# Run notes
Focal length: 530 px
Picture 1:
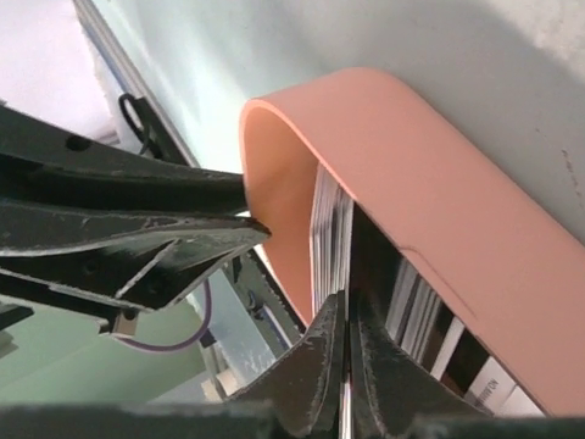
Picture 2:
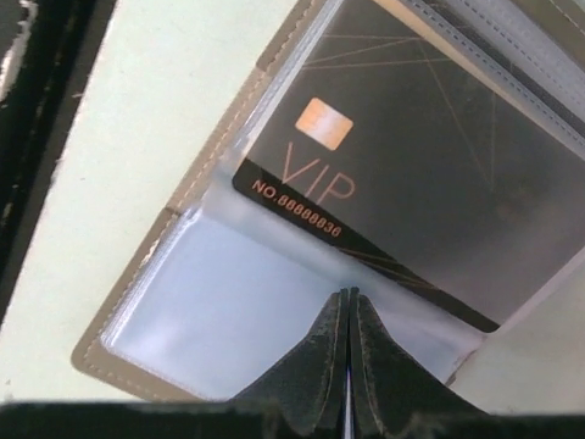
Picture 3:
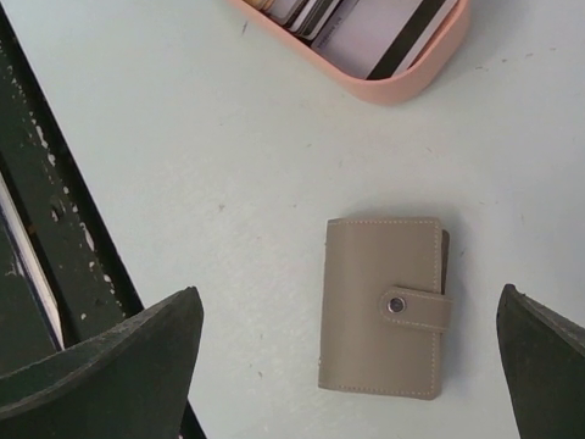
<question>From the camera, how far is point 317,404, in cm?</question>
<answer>33.2 cm.</answer>
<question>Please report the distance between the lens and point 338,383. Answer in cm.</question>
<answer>30.6 cm.</answer>
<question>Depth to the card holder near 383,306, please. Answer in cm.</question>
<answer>30.0 cm.</answer>
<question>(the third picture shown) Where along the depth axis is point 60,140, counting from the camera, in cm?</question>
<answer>44.6 cm.</answer>
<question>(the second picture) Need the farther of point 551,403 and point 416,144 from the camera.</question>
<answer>Point 551,403.</answer>
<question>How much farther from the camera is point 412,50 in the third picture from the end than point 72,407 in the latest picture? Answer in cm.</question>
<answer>7.0 cm.</answer>
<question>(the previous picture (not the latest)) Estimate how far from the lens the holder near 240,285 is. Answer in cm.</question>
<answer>14.6 cm.</answer>
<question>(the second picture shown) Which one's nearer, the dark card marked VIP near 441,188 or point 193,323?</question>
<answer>The dark card marked VIP near 441,188.</answer>
